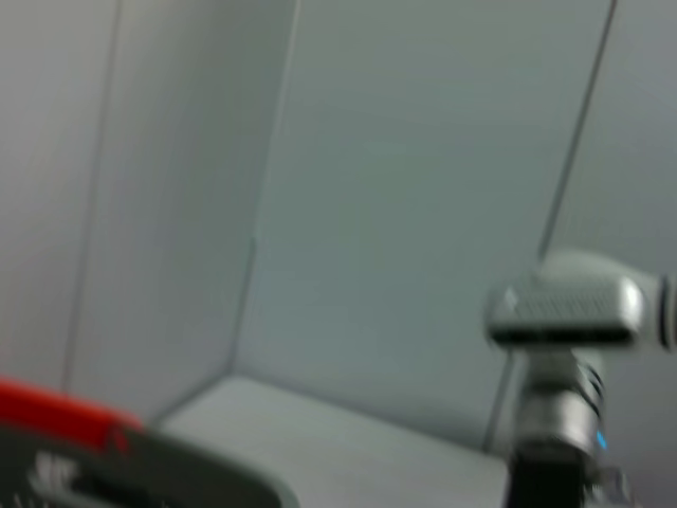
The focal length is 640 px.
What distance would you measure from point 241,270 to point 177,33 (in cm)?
37.4

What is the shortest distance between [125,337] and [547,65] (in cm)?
58.6

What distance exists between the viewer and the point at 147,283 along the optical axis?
2.198 ft

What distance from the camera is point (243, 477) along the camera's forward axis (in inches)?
14.20

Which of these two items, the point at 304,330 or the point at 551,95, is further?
the point at 304,330

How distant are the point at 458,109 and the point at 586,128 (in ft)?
0.51

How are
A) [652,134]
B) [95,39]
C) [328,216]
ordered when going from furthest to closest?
[328,216] → [652,134] → [95,39]

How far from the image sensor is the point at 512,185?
83.6 cm

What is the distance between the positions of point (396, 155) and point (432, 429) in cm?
39.2

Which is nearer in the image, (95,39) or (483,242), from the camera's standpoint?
(95,39)

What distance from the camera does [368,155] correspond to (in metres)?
0.87

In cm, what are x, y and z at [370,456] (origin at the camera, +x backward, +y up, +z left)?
(-80.0, -24.5, -4.9)

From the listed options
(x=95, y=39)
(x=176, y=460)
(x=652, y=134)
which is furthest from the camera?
(x=652, y=134)

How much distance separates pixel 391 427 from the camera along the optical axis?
89.4 centimetres

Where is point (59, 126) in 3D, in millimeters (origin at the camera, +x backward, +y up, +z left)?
(-490, 99, 205)

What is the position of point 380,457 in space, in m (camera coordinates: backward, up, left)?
(-0.801, -0.247, -0.060)

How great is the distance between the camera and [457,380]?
90.3 centimetres

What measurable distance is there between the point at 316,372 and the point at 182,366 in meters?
0.22

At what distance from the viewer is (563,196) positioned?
82.1 centimetres

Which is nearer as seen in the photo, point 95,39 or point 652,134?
point 95,39

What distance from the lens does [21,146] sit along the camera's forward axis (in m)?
0.46

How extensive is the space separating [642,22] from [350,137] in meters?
0.37

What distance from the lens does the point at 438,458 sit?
0.83 meters
